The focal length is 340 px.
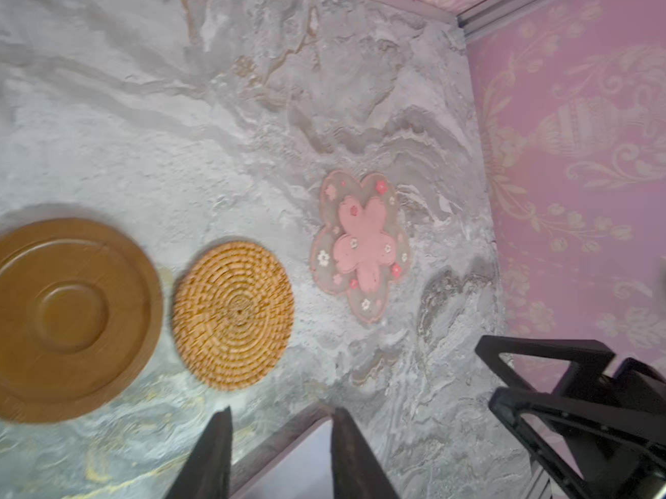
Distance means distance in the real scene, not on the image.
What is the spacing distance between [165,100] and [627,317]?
678 mm

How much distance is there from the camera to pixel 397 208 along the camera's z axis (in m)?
0.419

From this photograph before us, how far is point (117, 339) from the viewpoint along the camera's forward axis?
0.201 metres

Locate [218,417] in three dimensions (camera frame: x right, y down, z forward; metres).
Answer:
(-0.030, 0.041, 0.087)

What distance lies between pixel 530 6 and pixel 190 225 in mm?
602

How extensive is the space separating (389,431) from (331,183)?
261 millimetres

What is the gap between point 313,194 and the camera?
332mm

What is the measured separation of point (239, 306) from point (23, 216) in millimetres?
153

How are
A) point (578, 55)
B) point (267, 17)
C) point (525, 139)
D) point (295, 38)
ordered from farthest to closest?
point (525, 139), point (578, 55), point (295, 38), point (267, 17)

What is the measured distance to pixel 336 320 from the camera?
34.9 centimetres

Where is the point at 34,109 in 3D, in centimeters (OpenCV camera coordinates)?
(-17.9, -7.8, 17.7)

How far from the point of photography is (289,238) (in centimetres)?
30.9

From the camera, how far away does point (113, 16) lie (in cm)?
20.8

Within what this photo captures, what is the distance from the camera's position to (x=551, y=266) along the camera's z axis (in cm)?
62.7

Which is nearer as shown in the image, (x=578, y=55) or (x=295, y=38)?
(x=295, y=38)

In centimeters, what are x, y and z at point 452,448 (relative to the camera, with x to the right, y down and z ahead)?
(15.0, 24.1, 48.6)

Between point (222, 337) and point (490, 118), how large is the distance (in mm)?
586

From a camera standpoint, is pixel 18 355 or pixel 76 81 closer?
pixel 18 355

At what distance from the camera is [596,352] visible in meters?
0.258

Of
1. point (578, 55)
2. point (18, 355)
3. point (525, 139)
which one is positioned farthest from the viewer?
point (525, 139)

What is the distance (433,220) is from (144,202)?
1.200ft

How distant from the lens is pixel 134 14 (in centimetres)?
21.7

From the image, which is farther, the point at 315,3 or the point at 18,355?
the point at 315,3
